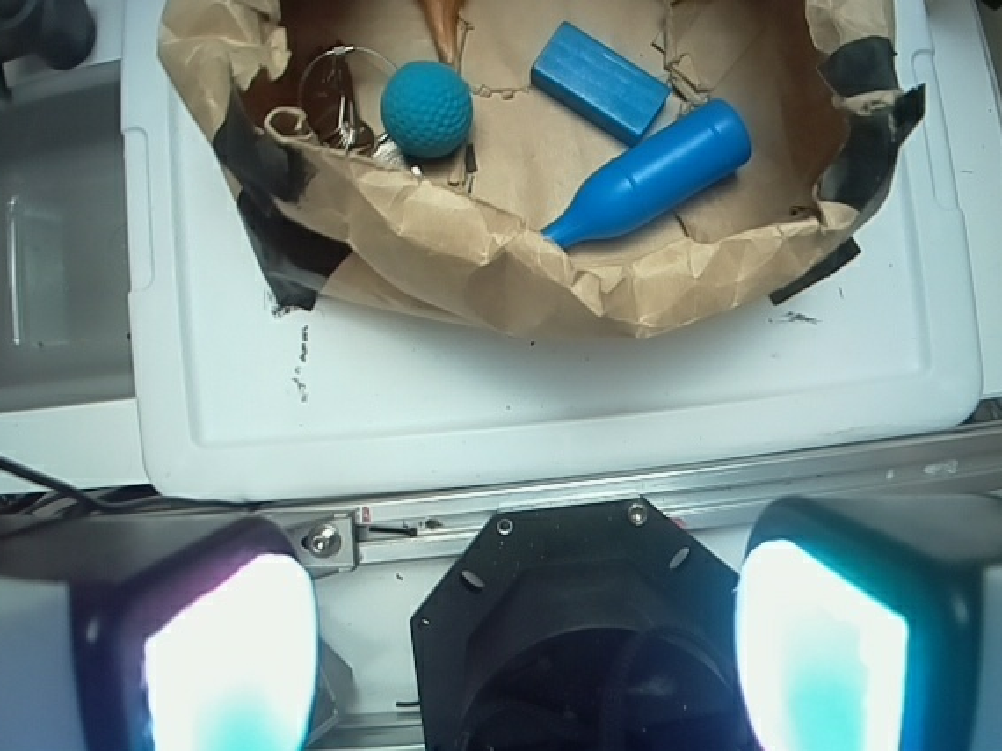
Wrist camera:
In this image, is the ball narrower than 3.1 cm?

No.

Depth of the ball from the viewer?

25.5 cm.

